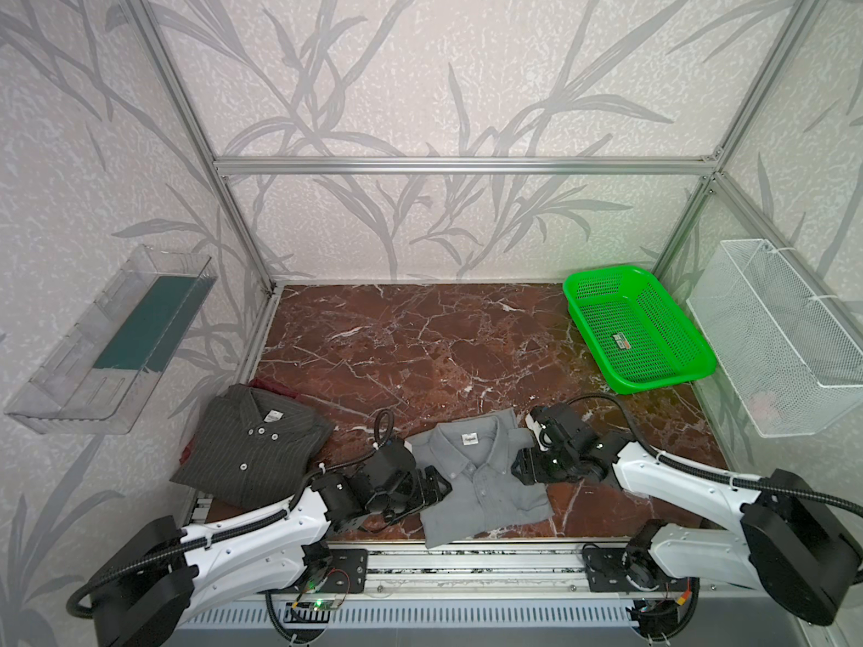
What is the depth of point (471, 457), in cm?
86.5
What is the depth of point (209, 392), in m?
0.999
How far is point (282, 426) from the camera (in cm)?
87.0
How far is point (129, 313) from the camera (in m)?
0.735
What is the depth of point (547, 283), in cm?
125.6
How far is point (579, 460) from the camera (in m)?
0.662
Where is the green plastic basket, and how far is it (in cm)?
(634, 335), 111.5 cm
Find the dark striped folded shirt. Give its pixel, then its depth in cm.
(250, 432), 87.2 cm
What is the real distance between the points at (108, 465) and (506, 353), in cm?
86.1
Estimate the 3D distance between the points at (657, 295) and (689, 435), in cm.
37.7
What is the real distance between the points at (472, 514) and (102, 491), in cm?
64.9
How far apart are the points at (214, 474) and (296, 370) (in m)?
0.305
